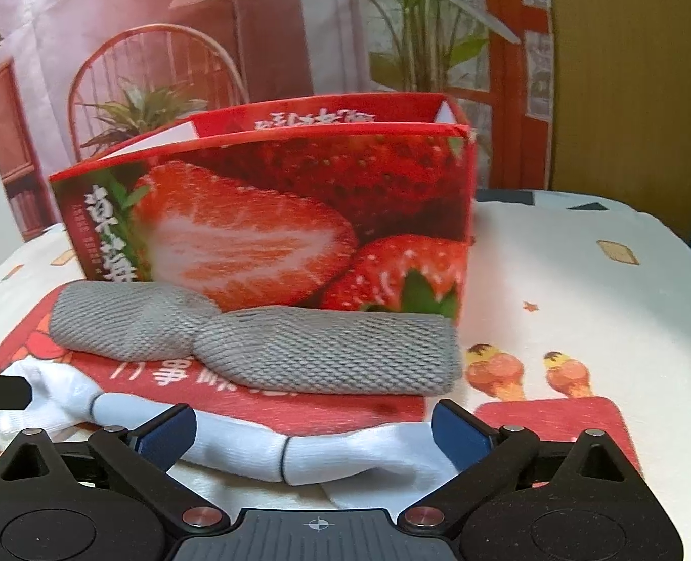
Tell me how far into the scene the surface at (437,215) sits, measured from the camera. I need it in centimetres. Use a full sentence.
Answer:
The surface at (437,215) appears at a camera distance of 18.3 centimetres.
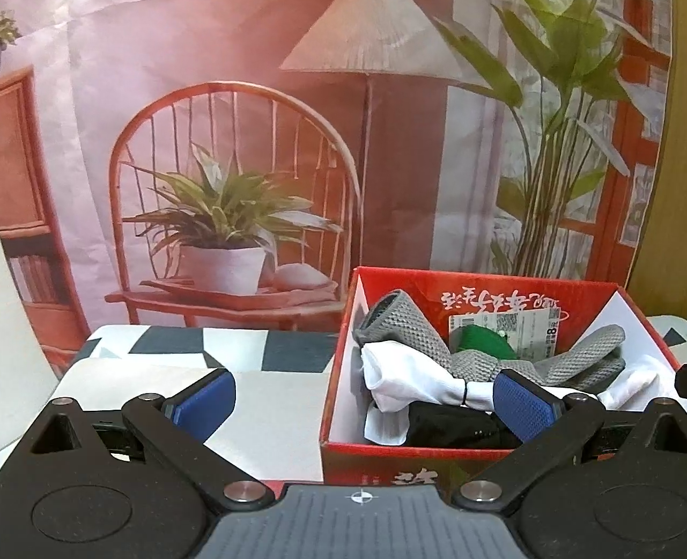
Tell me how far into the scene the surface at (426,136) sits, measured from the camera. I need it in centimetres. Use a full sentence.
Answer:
The surface at (426,136) appears at a camera distance of 52.2 centimetres.
